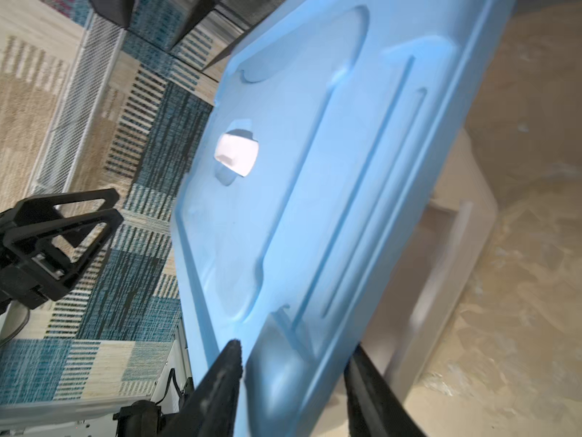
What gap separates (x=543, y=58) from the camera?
21.3 cm

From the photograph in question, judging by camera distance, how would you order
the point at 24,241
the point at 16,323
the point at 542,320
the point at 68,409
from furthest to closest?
the point at 68,409 > the point at 16,323 > the point at 24,241 > the point at 542,320

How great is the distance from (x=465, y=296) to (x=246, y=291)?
0.194 m

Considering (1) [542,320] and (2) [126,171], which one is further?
(2) [126,171]

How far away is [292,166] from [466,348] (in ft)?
0.668

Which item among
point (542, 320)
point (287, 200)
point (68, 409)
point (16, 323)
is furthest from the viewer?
point (68, 409)

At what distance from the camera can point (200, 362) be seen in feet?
0.438

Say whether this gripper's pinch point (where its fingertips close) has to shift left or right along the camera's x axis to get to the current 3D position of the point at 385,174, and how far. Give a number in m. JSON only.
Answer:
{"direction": "right", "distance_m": 0.030}

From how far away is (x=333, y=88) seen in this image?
0.383 feet

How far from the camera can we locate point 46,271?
220 mm

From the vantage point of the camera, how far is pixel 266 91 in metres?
0.188

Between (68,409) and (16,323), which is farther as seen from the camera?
(68,409)

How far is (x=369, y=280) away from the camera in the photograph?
2.95 inches

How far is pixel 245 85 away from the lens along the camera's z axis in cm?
23.9

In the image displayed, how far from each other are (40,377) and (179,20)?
90.6 cm

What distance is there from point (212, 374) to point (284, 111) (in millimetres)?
134

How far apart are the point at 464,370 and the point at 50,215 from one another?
16.91 inches

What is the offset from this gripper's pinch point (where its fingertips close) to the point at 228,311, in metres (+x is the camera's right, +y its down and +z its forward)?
(-0.034, -0.002, 0.041)

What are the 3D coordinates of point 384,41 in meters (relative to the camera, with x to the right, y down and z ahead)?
(0.037, -0.065, 0.096)

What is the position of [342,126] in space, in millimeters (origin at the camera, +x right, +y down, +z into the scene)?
(21, -36, 102)

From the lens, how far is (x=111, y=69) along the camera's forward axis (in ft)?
1.658

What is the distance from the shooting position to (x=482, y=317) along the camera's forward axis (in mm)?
198

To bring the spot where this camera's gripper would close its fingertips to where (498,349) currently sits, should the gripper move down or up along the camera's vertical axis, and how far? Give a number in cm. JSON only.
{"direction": "down", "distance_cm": 4.4}

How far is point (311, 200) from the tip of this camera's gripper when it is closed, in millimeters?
58

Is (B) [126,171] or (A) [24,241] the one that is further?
(B) [126,171]

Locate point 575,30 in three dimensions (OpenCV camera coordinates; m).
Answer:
(0.237, -0.147, 0.201)

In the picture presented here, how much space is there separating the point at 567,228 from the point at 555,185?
0.032 m
